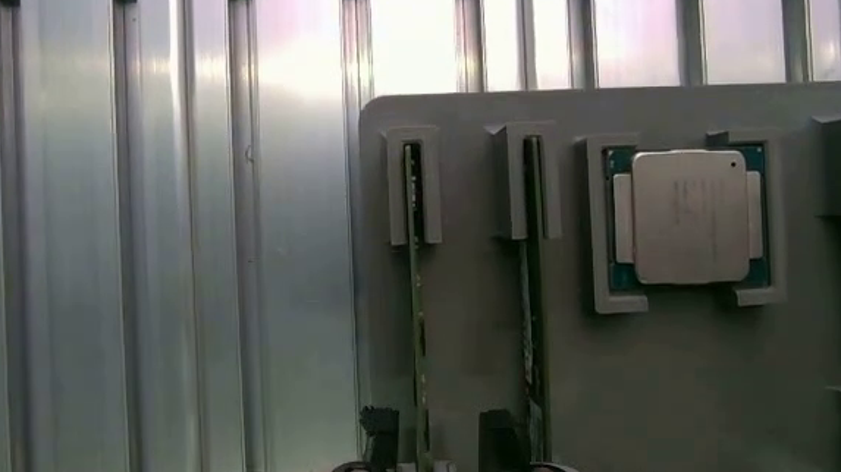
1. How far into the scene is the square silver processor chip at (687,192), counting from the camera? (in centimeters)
Approximately 18.4 centimeters
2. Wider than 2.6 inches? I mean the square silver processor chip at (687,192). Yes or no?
No
